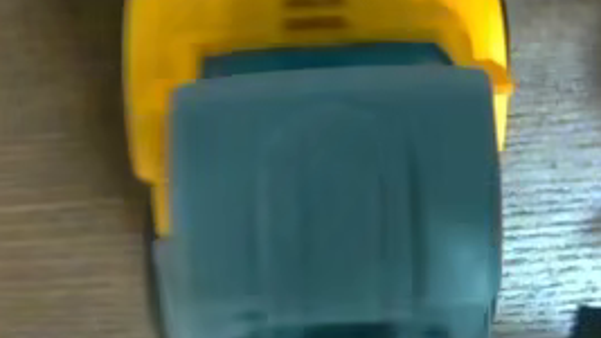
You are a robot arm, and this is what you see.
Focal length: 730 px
Operator: Could you tell me how far apart point <70, 93> and point <440, 158> really are? Measure in metres. Digits only.
Robot: 0.091
Operator: what depth is point <118, 161> at
Measure in metres. Digits only.
Robot: 0.156
Operator: Quick one: depth of point <264, 271>? Measure in metres. Digits only.
Robot: 0.088
Operator: Relative to the camera, is point <440, 158> farther off than point <16, 287>?
Robot: No
Operator: Is point <70, 93> more than 0.2 metres from where the picture was taken?
Robot: No
Operator: Depth reading at point <120, 316>? Measure in metres. Digits only.
Robot: 0.171
